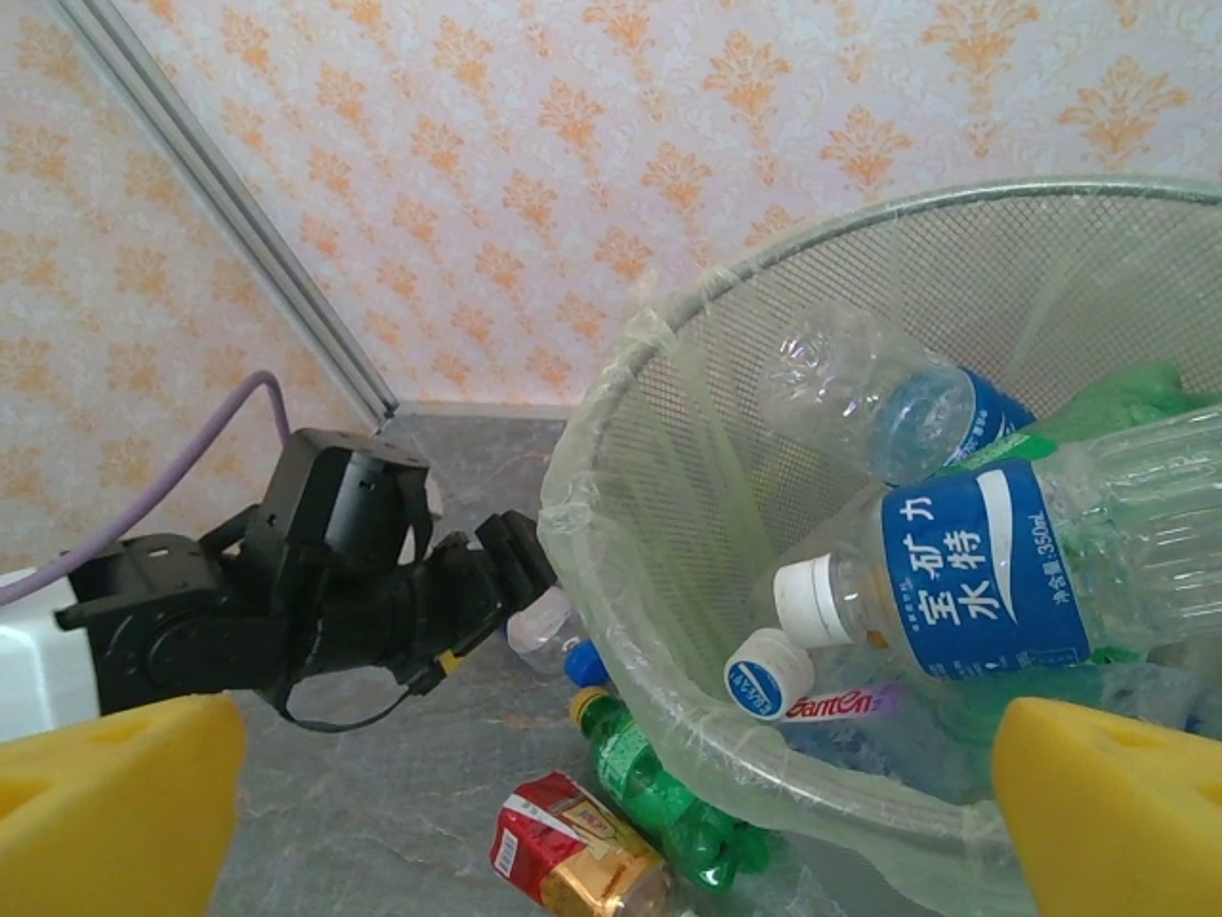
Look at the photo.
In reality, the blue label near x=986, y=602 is 2 in wide.
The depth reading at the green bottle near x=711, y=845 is 15 in.
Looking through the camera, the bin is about 12 in away.
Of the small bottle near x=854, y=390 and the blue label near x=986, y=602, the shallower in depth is the blue label.
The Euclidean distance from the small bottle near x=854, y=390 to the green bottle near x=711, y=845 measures 10 in.
